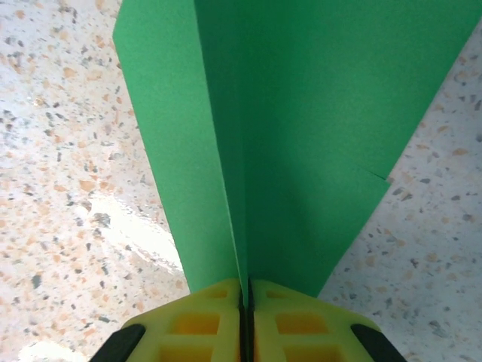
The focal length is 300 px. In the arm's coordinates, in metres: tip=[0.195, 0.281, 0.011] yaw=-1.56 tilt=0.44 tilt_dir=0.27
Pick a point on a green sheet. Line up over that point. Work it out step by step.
Green sheet: at (301, 113)
Going straight down, the gripper lands at: (247, 289)
Gap right in the image ≈ 0.017 m
Gap up in the image ≈ 0.056 m
Image right, in the arm's axes = (cos(yaw), sin(yaw)) = (cos(-1.56), sin(-1.56)) = (0.011, -1.000)
Image up, in the arm's axes = (-sin(yaw), cos(yaw)) = (1.000, 0.011)
Move = gap right * image right + gap up * image up = 0.017 * (0.011, -1.000) + 0.056 * (1.000, 0.011) = (0.056, -0.016) m
Goal = tip + move = (0.195, 0.281) + (0.056, -0.016) = (0.251, 0.265) m
Distance to move = sqrt(0.056^2 + (-0.016)^2) = 0.058 m
Already lined up (within 0.02 m)? 0.058 >= 0.02, so no
